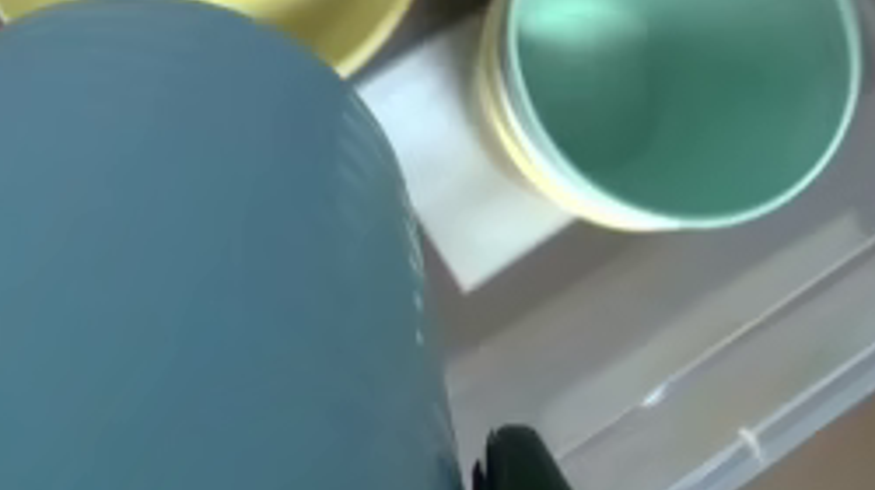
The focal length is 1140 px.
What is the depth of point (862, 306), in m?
0.25
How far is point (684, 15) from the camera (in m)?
0.30
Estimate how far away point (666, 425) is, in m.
0.25
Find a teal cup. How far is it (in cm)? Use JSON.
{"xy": [677, 26], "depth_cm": 31.1}
